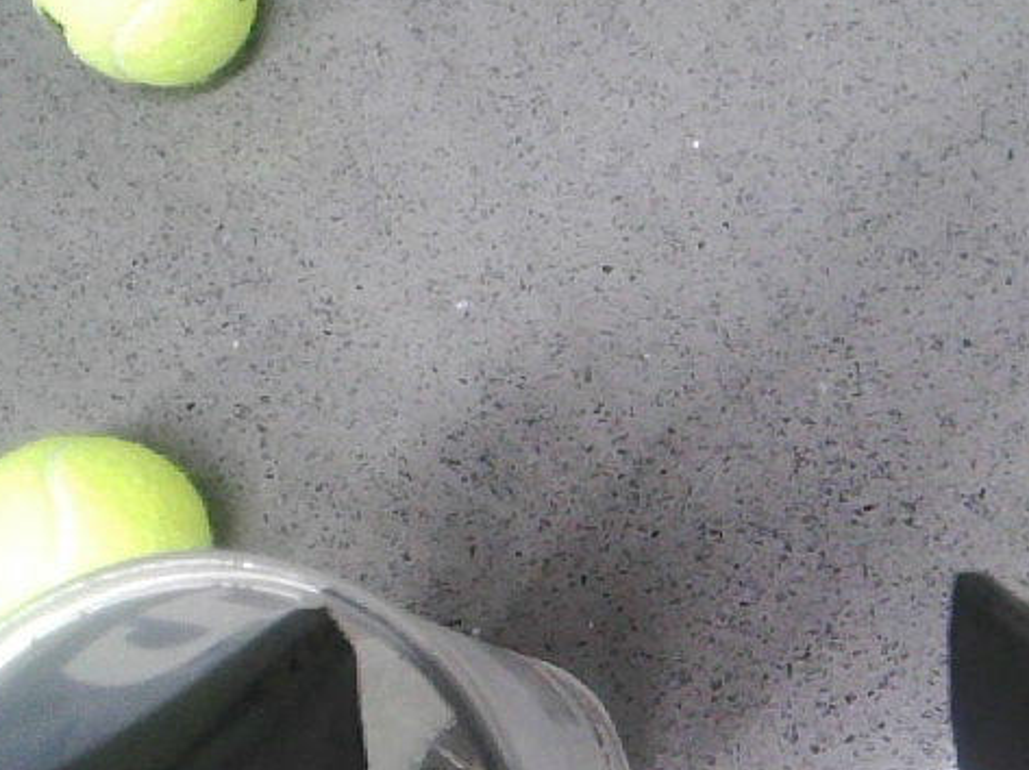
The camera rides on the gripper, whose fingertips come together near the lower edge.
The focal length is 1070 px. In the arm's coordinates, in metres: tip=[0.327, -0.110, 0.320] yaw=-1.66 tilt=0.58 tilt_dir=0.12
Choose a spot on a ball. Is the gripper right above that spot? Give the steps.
Ball: pixel (164, 20)
Spot straight below the gripper: (714, 690)
Error right in the image ≈ -0.161 m
Error up in the image ≈ 0.185 m
Image right, in the arm's axes = (cos(yaw), sin(yaw)) = (cos(-1.66), sin(-1.66)) = (-0.089, -0.996)
Image up, in the arm's axes = (-sin(yaw), cos(yaw)) = (0.996, -0.089)
Move = error right * image right + error up * image up = -0.161 * (-0.089, -0.996) + 0.185 * (0.996, -0.089) = (0.199, 0.144) m
Target = tip + move = (0.327, -0.110) + (0.199, 0.144) = (0.526, 0.034) m
Distance to move = sqrt(0.199^2 + 0.144^2) = 0.246 m
Lined up (within 0.02 m)? 0.246 >= 0.02, so no
